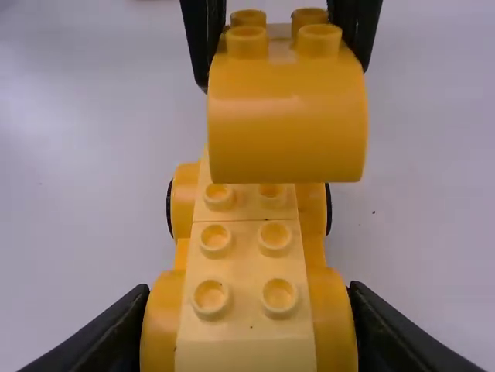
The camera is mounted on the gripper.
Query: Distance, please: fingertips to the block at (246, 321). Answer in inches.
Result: 1.0
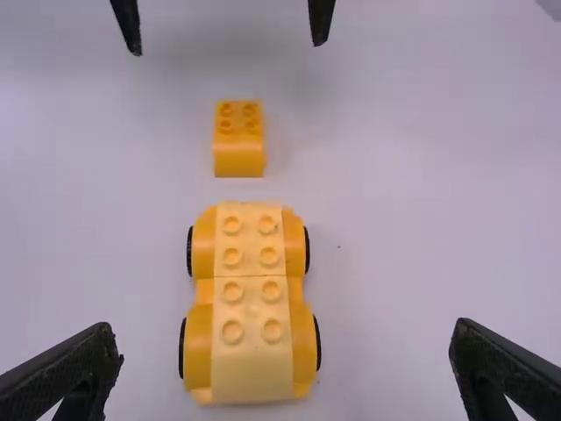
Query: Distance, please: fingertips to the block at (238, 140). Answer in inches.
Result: 5.7
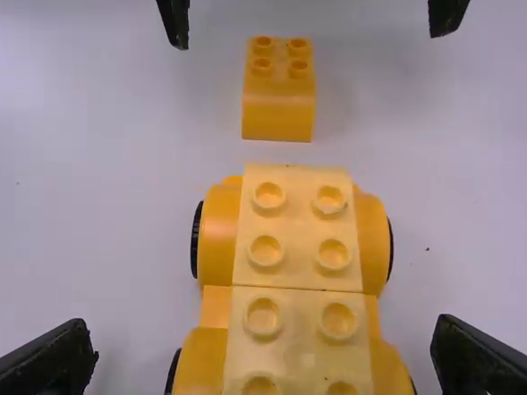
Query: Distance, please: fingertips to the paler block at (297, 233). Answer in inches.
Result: 1.2
